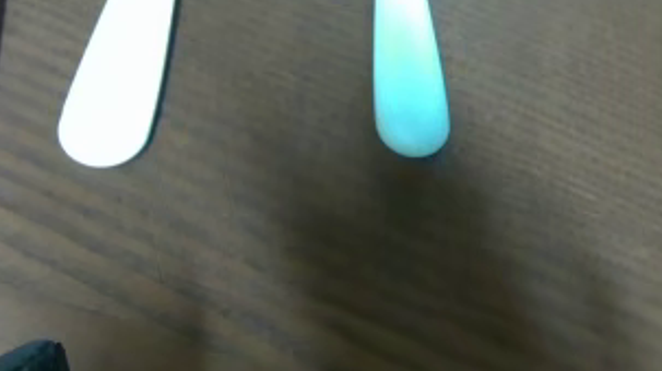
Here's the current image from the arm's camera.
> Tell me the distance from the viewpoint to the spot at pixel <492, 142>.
21.6 cm.
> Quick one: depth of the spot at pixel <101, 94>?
20.5 cm.
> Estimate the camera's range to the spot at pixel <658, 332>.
19.6 cm.
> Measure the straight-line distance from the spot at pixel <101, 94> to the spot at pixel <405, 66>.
8.8 cm.
